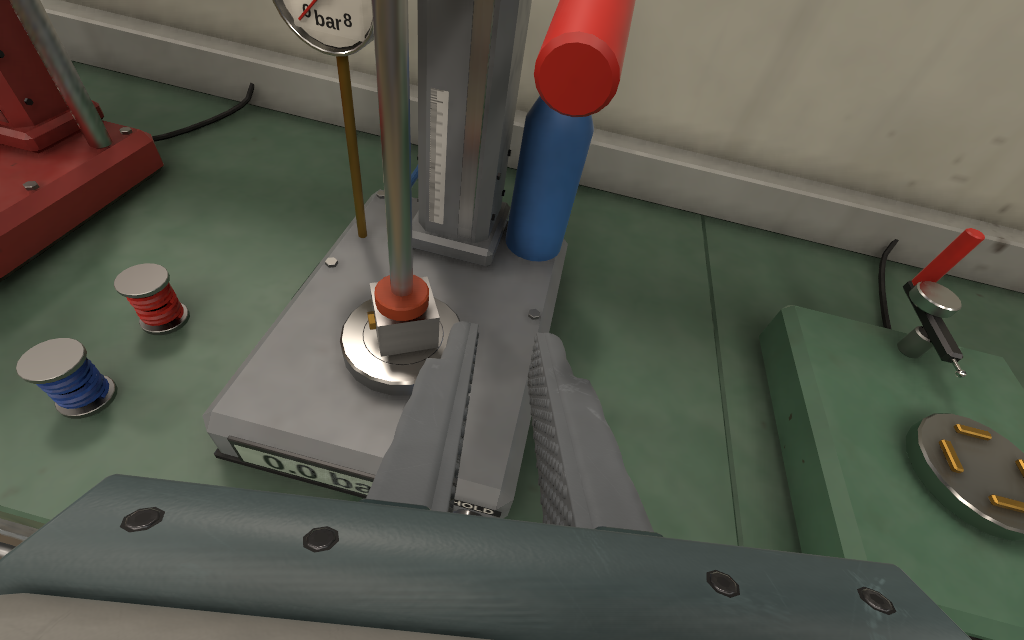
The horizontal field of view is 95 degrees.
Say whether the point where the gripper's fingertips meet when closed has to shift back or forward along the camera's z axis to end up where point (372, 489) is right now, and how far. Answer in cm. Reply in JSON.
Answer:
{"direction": "back", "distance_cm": 11.4}

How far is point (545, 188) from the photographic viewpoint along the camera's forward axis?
1.568 feet

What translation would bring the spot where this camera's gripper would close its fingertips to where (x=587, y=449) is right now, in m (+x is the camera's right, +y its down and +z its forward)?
(0.023, 0.018, -0.089)

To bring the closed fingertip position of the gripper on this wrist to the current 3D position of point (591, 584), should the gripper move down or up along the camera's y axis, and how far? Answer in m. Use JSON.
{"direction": "down", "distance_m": 0.022}

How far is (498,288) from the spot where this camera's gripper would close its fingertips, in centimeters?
30.7

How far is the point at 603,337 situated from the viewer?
56.7 centimetres

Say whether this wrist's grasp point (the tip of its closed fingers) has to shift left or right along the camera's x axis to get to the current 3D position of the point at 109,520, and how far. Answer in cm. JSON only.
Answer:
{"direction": "left", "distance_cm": 5.1}

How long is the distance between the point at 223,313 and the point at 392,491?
0.51 metres

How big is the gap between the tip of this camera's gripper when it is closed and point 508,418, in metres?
0.21

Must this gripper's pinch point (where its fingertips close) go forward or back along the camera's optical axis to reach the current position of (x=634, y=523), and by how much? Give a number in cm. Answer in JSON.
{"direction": "back", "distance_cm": 11.3}

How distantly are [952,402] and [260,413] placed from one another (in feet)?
2.15

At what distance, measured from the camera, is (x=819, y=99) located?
0.67m

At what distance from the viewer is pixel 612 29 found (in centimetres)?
12.8

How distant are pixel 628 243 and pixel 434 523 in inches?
26.34

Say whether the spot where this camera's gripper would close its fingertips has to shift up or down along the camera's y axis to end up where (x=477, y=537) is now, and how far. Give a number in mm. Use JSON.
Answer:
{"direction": "down", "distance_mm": 18}

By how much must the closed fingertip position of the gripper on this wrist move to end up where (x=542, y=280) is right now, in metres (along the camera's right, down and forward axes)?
(0.038, -0.059, 0.322)

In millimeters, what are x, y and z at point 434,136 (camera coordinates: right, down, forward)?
(-71, -169, 435)

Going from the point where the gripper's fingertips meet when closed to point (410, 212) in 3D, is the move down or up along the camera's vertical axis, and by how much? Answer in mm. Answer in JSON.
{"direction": "up", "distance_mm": 89}

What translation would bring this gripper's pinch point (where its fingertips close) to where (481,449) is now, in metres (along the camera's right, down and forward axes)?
(-0.021, 0.091, 0.176)

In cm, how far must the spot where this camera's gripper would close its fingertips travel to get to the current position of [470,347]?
3.5
